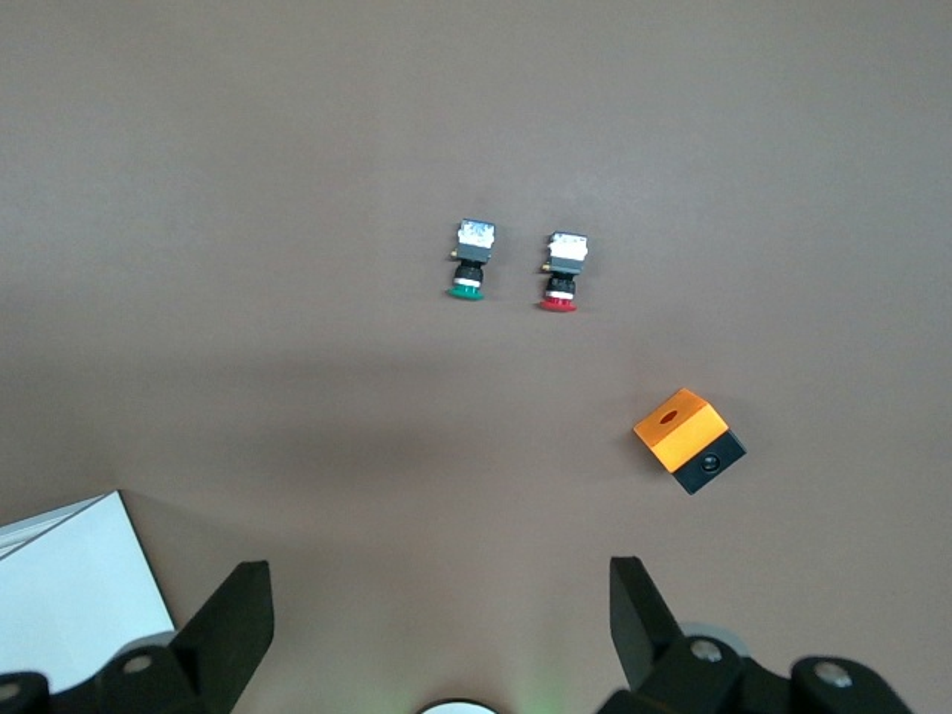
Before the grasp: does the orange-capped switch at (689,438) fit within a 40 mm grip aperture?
no

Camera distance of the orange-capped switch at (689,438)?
562 mm

